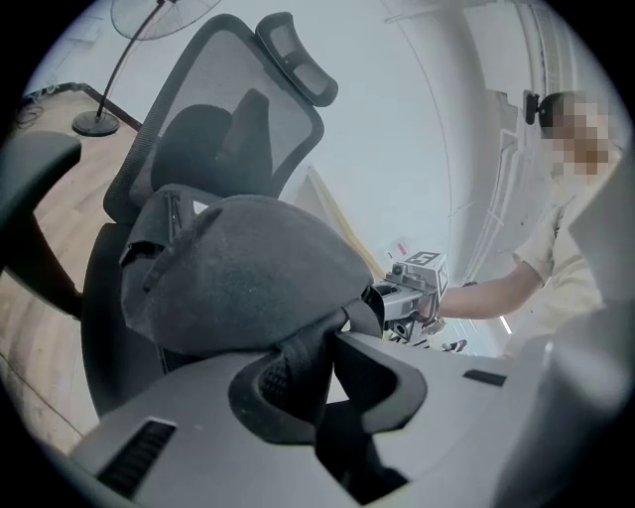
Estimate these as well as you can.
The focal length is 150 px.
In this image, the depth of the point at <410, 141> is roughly 1.11m.
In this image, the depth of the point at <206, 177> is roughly 0.30m.
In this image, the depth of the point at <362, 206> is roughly 1.61m.
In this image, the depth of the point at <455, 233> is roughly 2.32m.
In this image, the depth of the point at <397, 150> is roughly 1.18m.
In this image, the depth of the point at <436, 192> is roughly 1.60m.
